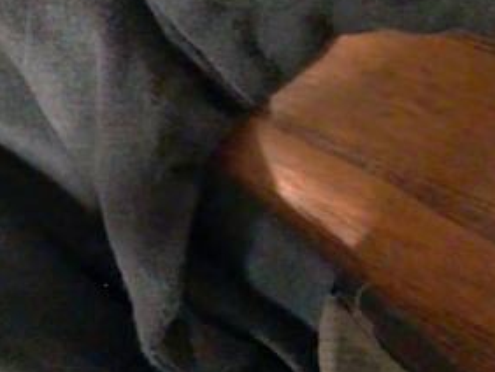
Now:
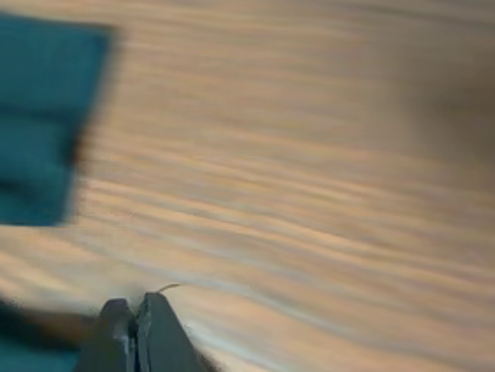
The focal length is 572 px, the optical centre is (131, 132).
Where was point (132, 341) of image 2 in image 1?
on the gripper
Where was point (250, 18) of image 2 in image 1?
out of view
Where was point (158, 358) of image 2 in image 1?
on the gripper
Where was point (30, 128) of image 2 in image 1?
out of view
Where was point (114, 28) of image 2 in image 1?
out of view
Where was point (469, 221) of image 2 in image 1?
out of view
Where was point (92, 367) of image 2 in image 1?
on the gripper
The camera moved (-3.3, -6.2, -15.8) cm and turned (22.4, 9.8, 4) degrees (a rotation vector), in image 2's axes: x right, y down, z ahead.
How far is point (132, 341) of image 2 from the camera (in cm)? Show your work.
Same point in image 1: it moves with the camera, so can't triangulate
Depth ≈ 7.8 cm
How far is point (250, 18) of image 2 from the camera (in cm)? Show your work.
Same point in image 1: out of view, so can't triangulate
Depth ≈ 28.8 cm
